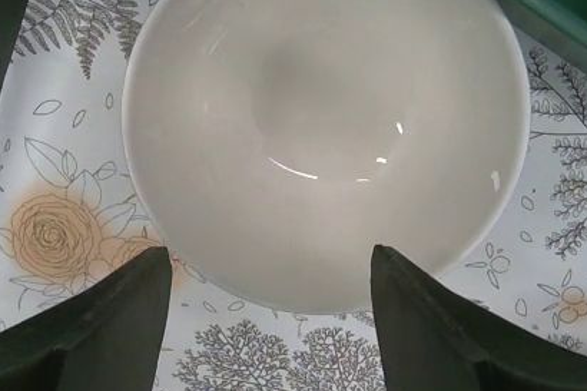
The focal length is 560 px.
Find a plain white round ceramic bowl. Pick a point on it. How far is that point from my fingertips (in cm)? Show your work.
Where the fingertips would meet: pixel (268, 259), depth ≈ 14.9 cm
Plain white round ceramic bowl: pixel (325, 86), depth ≈ 22.2 cm
Ahead = object depth − fingertip depth = 22.2 − 14.9 = 7.3 cm
Right of the fingertips ≈ 2.2 cm
Down from the fingertips ≈ -5.8 cm
Distance = √(ahead² + right² + down²) = √(7.3² + 2.2² + (-5.8)²) = 9.6 cm
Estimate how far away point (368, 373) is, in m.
0.261
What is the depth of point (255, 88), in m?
0.223
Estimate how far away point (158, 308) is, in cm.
13.4
